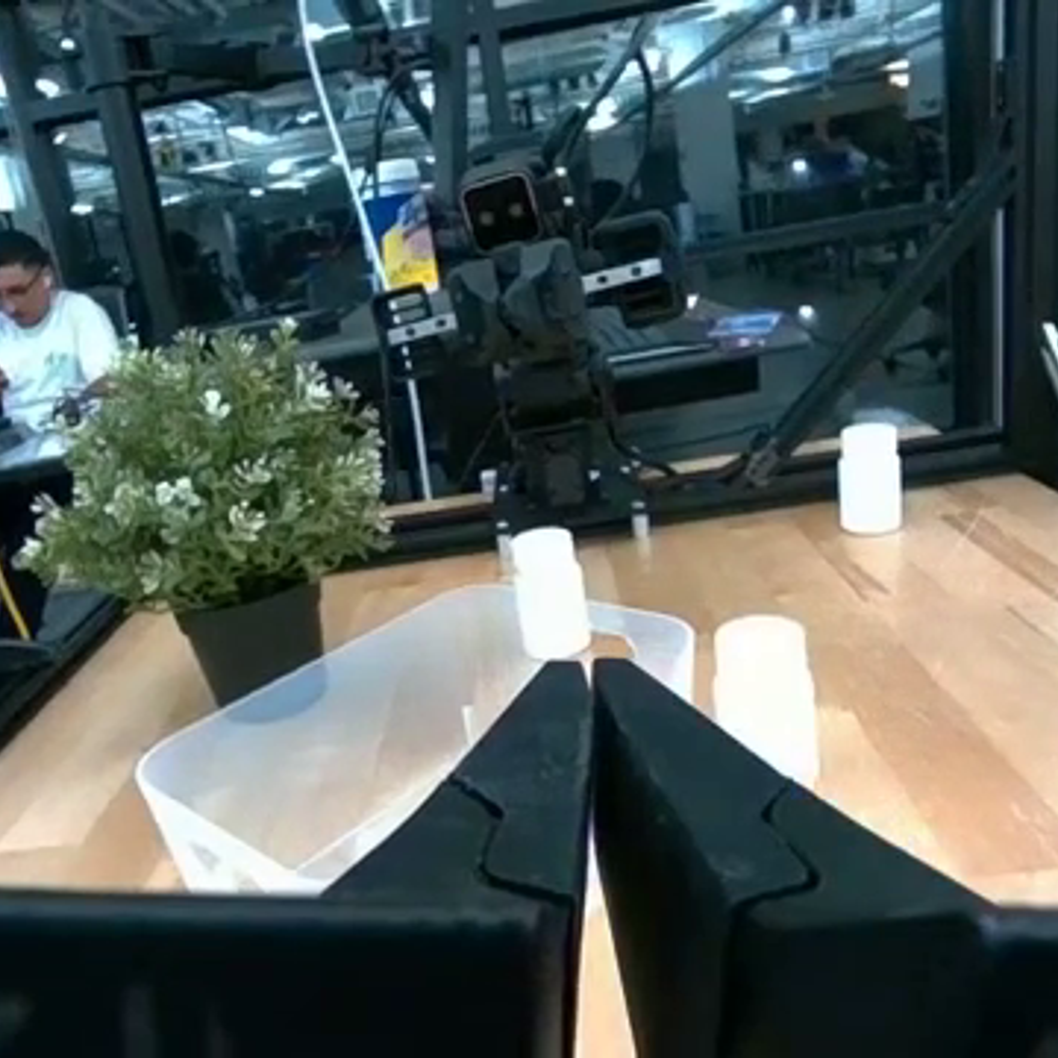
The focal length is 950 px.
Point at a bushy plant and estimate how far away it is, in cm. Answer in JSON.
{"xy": [221, 456], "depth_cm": 47.6}
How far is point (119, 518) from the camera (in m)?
0.463
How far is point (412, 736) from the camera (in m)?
0.461
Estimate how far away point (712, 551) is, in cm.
68.5
